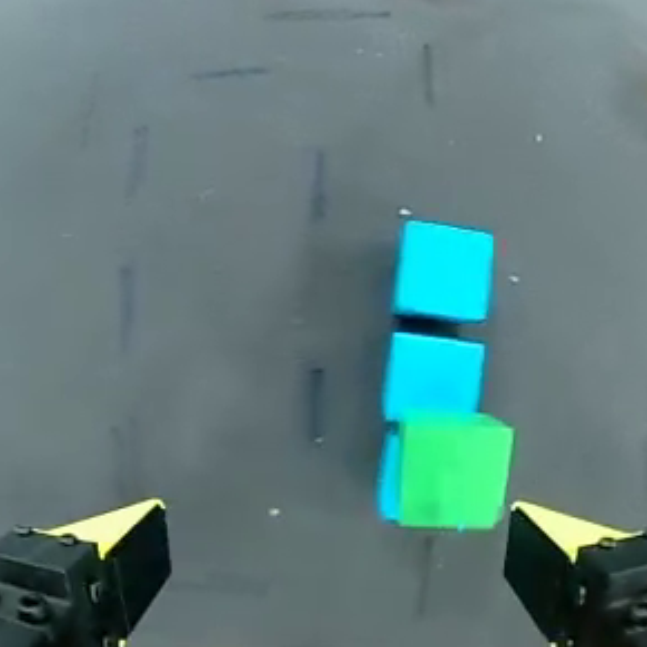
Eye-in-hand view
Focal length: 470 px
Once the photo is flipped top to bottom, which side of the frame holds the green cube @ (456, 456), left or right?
right
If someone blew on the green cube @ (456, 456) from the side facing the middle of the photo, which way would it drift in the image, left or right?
right
